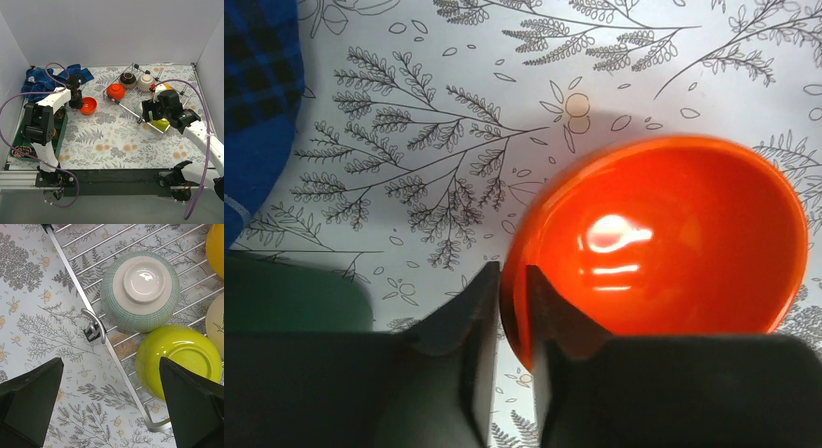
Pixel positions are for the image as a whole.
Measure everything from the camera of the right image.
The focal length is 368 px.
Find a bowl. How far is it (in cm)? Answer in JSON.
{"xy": [662, 233], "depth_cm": 15.3}
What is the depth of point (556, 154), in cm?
16.6
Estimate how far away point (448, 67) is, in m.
0.148
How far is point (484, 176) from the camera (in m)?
0.169
